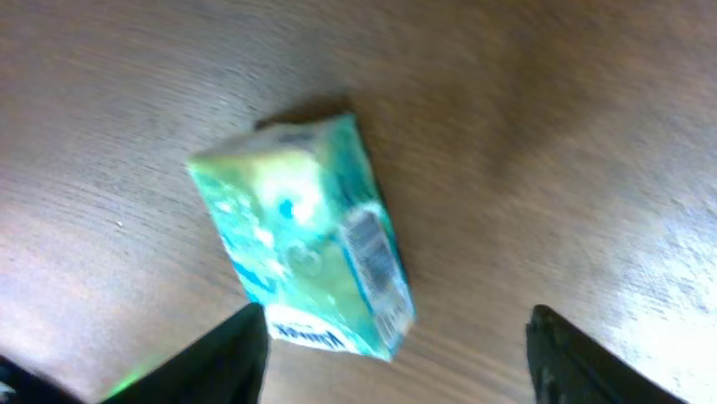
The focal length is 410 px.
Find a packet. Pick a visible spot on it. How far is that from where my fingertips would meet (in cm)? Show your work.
Where the fingertips would meet: at (393, 326), depth: about 9.5 cm
Packet: at (283, 180), depth: about 10.5 cm
Ahead = object depth - fingertip depth = 10.5 - 9.5 = 1.0 cm
Right of the fingertips: about -2.9 cm
Down from the fingertips: about -3.4 cm
Distance = sqrt(ahead^2 + right^2 + down^2) = sqrt(1.0^2 + (-2.9)^2 + (-3.4)^2) = 4.6 cm
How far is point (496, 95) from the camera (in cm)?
10.3
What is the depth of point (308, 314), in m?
0.120
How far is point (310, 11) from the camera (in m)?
0.113
